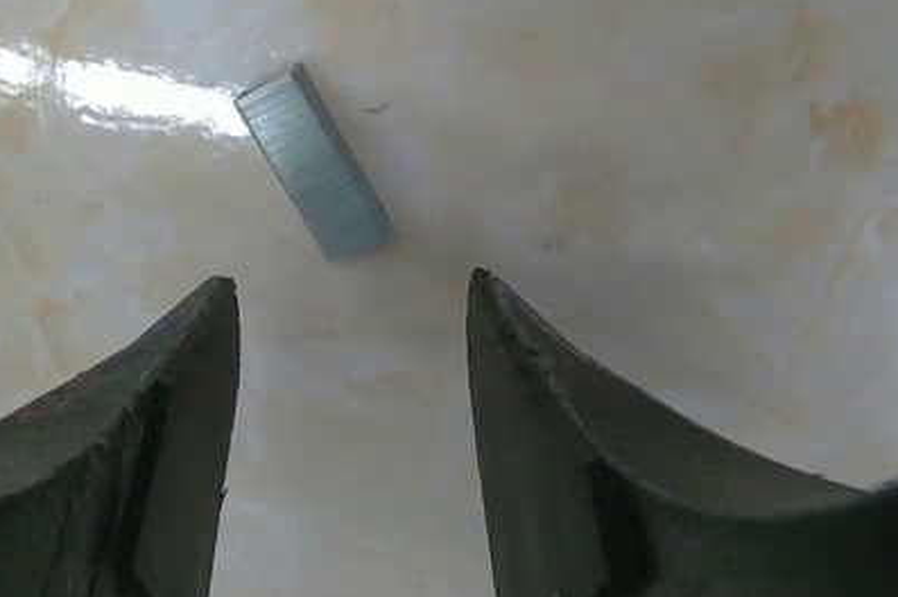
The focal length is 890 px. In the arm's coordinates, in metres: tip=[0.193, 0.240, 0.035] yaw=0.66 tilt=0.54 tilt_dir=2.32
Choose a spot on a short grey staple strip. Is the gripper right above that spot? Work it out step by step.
Short grey staple strip: pixel (292, 127)
Spot straight below the gripper: (360, 248)
Offset right in the image ≈ -0.013 m
Offset up in the image ≈ 0.023 m
Image right, in the arm's axes = (cos(yaw), sin(yaw)) = (cos(0.66), sin(0.66)) = (0.790, 0.613)
Image up, in the arm's axes = (-sin(yaw), cos(yaw)) = (-0.613, 0.790)
Move = offset right · image right + offset up · image up = -0.013 · (0.790, 0.613) + 0.023 · (-0.613, 0.790) = (-0.024, 0.010) m
New position = tip + move = (0.193, 0.240) + (-0.024, 0.010) = (0.169, 0.250) m
Distance to move = √((-0.024)² + 0.010²) = 0.026 m
Lined up (within 0.02 m)? 0.026 ≥ 0.02, so no
